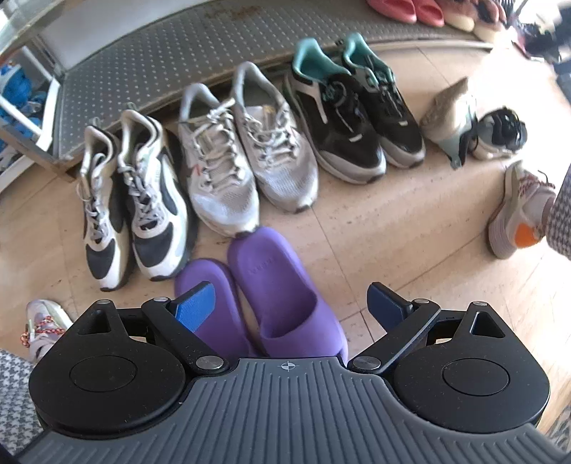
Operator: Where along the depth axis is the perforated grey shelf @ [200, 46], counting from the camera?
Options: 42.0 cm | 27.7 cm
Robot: 42.0 cm
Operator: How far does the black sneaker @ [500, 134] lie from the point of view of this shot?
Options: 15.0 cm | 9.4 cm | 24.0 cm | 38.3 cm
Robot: 38.3 cm
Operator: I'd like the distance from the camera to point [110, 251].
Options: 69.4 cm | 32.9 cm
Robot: 32.9 cm
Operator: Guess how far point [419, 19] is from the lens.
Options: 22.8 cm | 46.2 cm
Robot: 46.2 cm
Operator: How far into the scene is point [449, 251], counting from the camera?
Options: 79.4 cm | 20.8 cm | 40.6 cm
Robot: 40.6 cm
